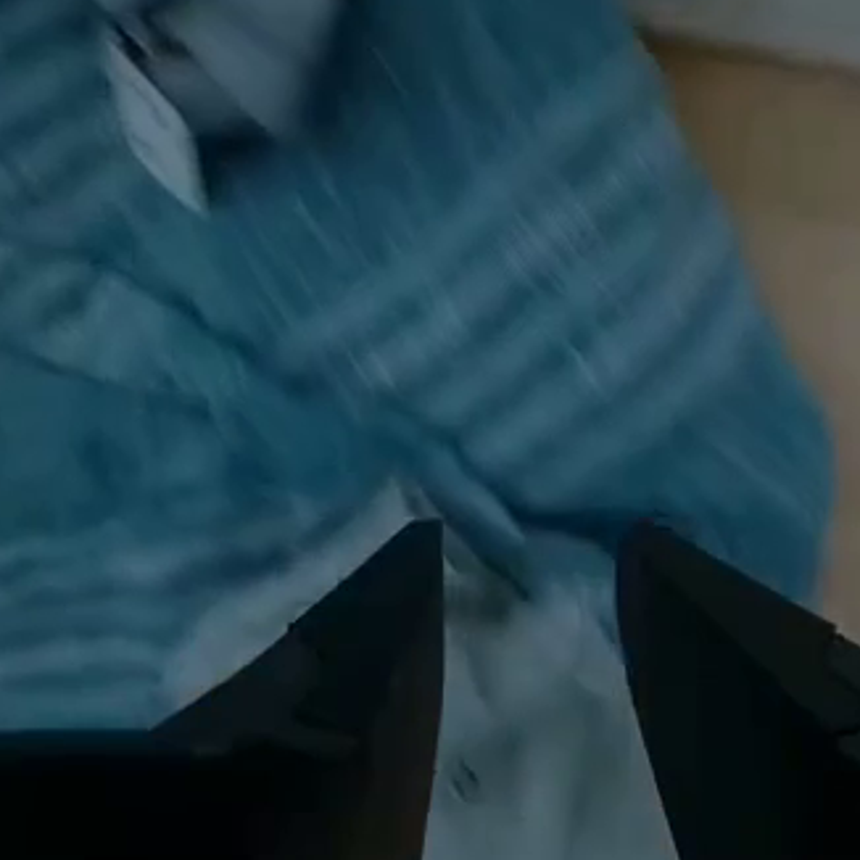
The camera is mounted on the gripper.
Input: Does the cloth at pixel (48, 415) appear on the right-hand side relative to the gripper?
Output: no
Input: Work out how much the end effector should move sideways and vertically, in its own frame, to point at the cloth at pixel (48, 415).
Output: left 0.129 m, down 0.035 m
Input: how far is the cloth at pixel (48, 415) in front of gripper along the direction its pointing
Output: 0.137 m
